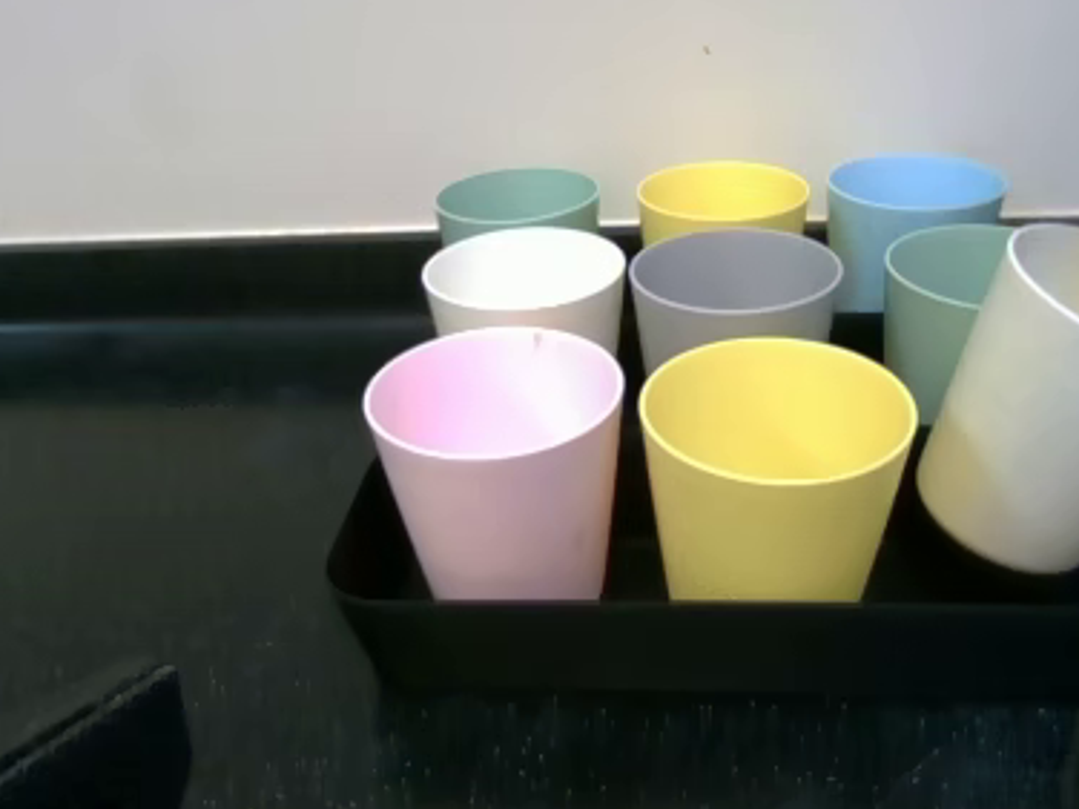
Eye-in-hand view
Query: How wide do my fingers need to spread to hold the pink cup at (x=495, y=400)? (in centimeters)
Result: 6.6
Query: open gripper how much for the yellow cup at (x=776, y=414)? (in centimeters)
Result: 6.6
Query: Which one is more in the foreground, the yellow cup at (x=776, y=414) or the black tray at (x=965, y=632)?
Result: black tray
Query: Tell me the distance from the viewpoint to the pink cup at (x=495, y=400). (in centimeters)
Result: 30.6
